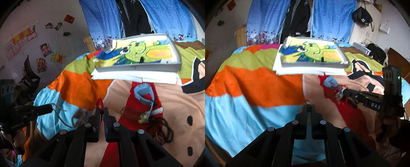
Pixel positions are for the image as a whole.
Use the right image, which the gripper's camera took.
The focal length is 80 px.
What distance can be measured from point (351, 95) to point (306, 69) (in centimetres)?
23.1

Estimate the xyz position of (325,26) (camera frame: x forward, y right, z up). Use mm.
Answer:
(873, 255, 880)

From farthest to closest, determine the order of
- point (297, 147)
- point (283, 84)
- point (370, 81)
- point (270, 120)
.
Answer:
point (370, 81) > point (283, 84) > point (270, 120) > point (297, 147)

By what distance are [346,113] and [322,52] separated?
355 millimetres

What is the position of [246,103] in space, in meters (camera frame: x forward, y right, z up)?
(0.165, -0.170, -0.047)

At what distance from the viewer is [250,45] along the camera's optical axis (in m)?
0.85

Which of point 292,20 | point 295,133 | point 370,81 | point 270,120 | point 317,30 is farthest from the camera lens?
point 317,30

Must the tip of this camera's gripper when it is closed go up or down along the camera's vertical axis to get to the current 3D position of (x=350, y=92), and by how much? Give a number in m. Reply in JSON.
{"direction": "up", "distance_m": 0.020}

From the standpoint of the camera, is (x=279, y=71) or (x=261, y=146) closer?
(x=261, y=146)

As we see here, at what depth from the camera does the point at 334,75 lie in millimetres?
393

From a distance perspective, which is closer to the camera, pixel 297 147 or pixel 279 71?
pixel 297 147

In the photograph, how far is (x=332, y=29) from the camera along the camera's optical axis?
2.971 feet

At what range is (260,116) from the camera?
0.569 ft

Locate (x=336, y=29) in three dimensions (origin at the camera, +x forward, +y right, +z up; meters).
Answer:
(0.882, 0.431, 0.856)

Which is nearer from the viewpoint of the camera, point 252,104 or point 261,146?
point 261,146

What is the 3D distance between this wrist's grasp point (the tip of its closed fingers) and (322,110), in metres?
0.12

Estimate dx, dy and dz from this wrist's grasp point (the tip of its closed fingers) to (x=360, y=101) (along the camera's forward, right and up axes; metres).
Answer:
(0.012, 0.116, 0.001)

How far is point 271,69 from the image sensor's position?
1.060 feet

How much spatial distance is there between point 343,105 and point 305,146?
0.18 meters

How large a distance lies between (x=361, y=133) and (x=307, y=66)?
344 millimetres

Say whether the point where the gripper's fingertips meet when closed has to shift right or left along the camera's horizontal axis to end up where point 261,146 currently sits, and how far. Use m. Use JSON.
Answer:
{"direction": "left", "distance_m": 0.037}

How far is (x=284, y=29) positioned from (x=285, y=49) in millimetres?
785

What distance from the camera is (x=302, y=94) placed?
289 millimetres

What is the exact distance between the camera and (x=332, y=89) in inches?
13.31

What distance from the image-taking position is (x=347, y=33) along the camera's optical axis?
0.91 metres

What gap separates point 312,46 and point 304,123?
0.47 meters

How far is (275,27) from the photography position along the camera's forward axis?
0.78m
